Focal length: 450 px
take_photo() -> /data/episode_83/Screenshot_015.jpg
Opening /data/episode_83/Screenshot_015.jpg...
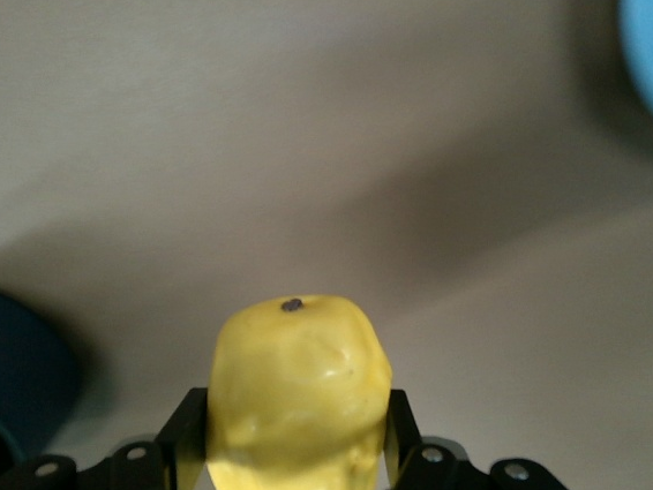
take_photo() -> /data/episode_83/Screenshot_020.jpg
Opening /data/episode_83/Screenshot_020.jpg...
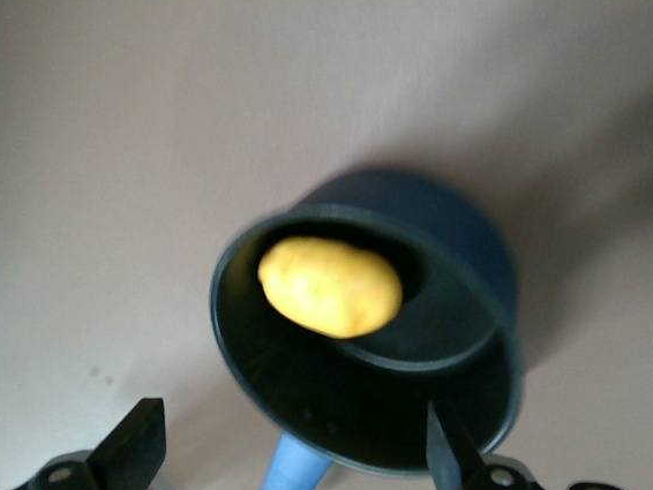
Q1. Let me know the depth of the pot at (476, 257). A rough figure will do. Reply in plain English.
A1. The distance between the lens and the pot at (476, 257) is 202 mm.

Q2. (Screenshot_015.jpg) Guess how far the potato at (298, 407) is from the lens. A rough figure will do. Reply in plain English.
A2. From the look of it, the potato at (298, 407) is 127 mm from the camera.

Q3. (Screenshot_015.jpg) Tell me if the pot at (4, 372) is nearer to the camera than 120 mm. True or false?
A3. False.

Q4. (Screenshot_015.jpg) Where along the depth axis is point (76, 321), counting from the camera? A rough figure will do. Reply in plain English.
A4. Point (76, 321) lies at roughly 340 mm from the camera.

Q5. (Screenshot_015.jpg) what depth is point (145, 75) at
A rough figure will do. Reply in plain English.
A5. Point (145, 75) appears at a camera distance of 262 mm.

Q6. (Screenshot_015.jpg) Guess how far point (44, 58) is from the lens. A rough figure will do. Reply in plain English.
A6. Along the camera's viewing axis, point (44, 58) is 262 mm out.

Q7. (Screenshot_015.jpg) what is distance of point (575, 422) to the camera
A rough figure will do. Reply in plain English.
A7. Relative to the camera, point (575, 422) sits at a depth of 355 mm.

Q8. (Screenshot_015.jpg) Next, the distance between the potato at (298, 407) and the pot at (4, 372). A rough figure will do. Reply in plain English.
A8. The Euclidean distance from the potato at (298, 407) to the pot at (4, 372) measures 253 mm.

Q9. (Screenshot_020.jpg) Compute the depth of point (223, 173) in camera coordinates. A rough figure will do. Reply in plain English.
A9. From the look of it, point (223, 173) is 318 mm from the camera.

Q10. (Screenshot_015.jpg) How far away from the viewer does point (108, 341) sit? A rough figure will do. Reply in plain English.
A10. The estimated depth of point (108, 341) from the camera is 346 mm.

